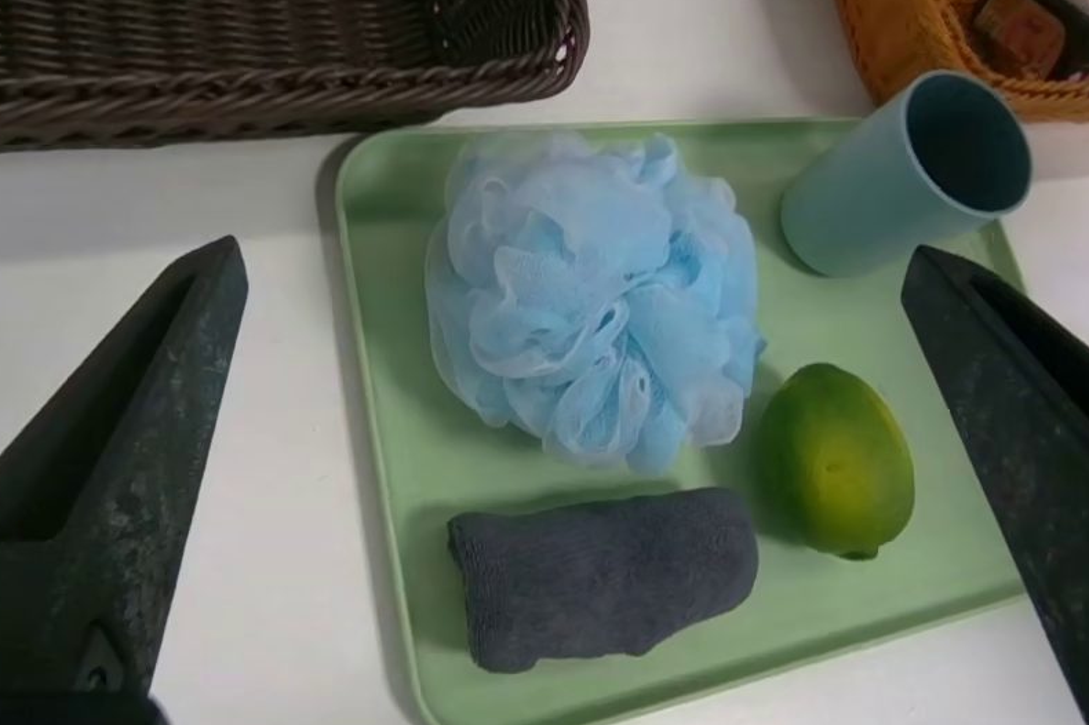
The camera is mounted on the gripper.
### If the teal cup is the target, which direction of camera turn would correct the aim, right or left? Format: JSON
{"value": "right"}

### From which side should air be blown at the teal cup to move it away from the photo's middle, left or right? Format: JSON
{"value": "left"}

